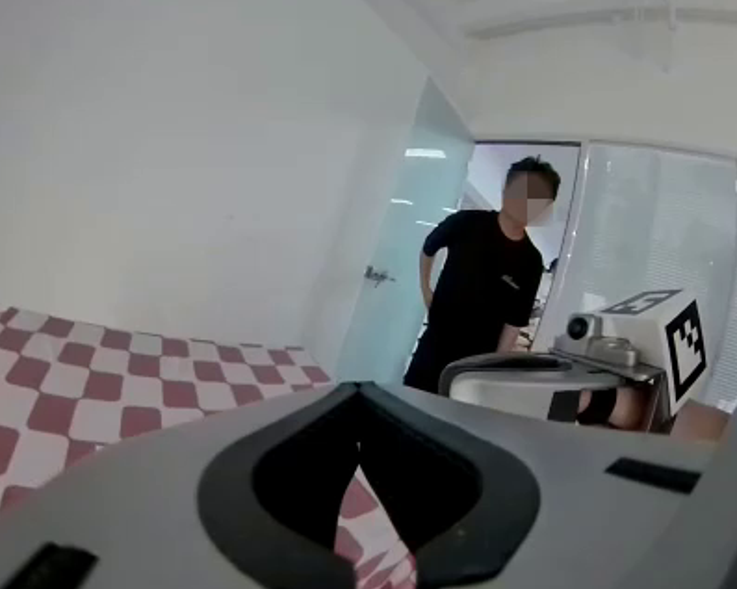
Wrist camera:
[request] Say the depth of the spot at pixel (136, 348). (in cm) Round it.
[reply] 52 cm
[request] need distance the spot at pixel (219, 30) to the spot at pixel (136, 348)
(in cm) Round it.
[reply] 125 cm
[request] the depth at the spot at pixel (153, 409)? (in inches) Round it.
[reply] 16 in
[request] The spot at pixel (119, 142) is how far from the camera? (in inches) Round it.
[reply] 28 in
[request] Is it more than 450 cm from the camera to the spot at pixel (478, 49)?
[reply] no
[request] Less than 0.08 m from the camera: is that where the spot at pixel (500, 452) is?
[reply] yes
